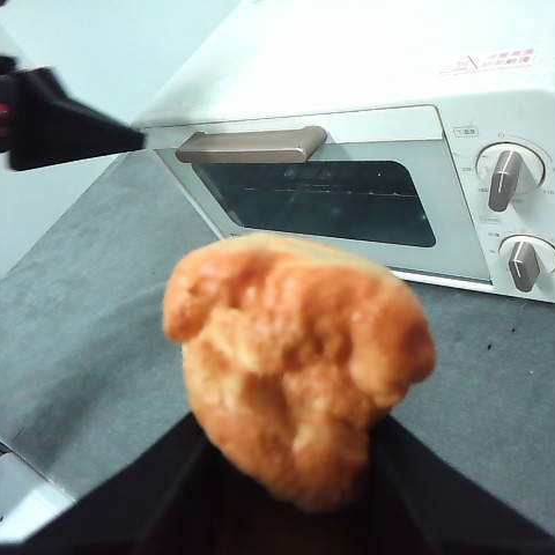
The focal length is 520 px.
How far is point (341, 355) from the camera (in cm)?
8.5
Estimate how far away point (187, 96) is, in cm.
44.5
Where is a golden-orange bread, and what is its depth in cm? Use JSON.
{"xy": [304, 335], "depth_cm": 8.3}
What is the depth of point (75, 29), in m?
1.133
